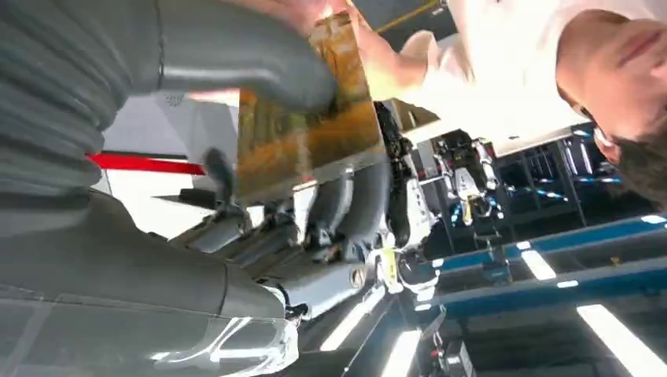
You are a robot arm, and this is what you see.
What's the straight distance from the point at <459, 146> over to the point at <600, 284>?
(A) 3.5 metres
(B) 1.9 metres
B
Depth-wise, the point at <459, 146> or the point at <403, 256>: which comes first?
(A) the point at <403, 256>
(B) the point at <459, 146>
A
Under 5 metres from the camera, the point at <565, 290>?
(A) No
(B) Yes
B
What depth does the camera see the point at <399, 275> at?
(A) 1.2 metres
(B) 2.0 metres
B
